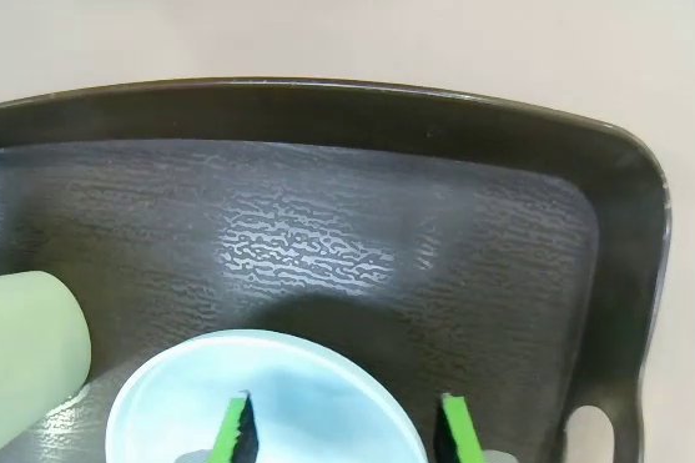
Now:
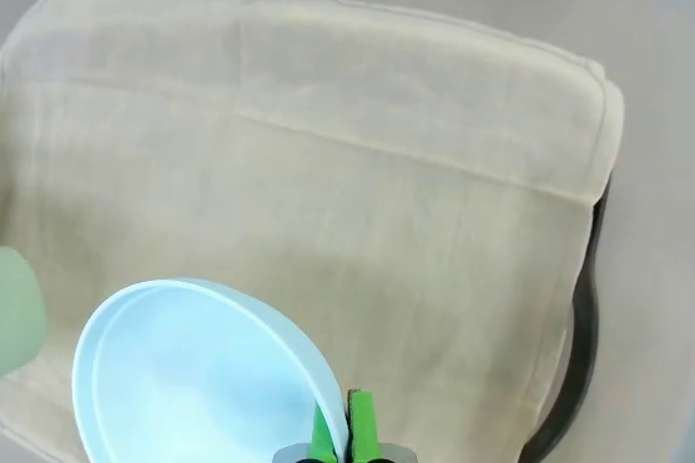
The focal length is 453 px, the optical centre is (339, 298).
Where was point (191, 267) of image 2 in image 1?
hidden
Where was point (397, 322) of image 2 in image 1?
hidden
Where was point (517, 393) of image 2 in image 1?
out of view
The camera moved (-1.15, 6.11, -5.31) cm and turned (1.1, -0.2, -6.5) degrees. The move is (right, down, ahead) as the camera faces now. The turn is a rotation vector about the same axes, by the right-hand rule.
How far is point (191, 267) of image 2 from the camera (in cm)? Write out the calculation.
In image 1: hidden, so can't triangulate
Depth ≈ 24.8 cm
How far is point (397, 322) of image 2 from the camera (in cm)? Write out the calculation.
In image 1: hidden, so can't triangulate
Depth ≈ 23.1 cm
